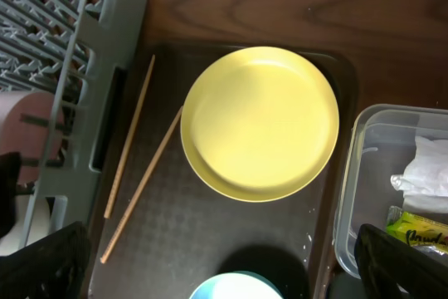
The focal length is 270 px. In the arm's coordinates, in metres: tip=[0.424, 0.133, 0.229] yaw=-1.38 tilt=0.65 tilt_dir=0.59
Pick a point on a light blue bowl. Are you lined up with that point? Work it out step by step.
Light blue bowl: at (241, 285)
Spot straight below the gripper: (276, 210)
Gap right in the picture: about -0.039 m
Gap up in the picture: about -0.083 m
Picture right, in the arm's axes = (cos(yaw), sin(yaw)) = (cos(-1.38), sin(-1.38)) = (0.190, -0.982)
Picture up, in the arm's axes = (-sin(yaw), cos(yaw)) = (0.982, 0.190)
Move = gap right * picture right + gap up * picture up = -0.039 * (0.190, -0.982) + (-0.083) * (0.982, 0.190) = (-0.089, 0.023) m
New position = tip + move = (0.424, 0.133) + (-0.089, 0.023) = (0.335, 0.156) m
Distance to move = sqrt((-0.089)^2 + 0.023^2) = 0.092 m
Lined up (within 0.02 m)? 0.092 >= 0.02, so no
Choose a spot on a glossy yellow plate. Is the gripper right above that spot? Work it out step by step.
Glossy yellow plate: at (260, 119)
Spot straight below the gripper: (276, 210)
Gap right in the picture: about -0.015 m
Gap up in the picture: about 0.111 m
Picture right, in the arm's axes = (cos(yaw), sin(yaw)) = (cos(-1.38), sin(-1.38)) = (0.190, -0.982)
Picture up, in the arm's axes = (-sin(yaw), cos(yaw)) = (0.982, 0.190)
Move = gap right * picture right + gap up * picture up = -0.015 * (0.190, -0.982) + 0.111 * (0.982, 0.190) = (0.106, 0.036) m
New position = tip + move = (0.424, 0.133) + (0.106, 0.036) = (0.530, 0.169) m
Distance to move = sqrt(0.106^2 + 0.036^2) = 0.112 m
Lined up (within 0.02 m)? 0.112 >= 0.02, so no
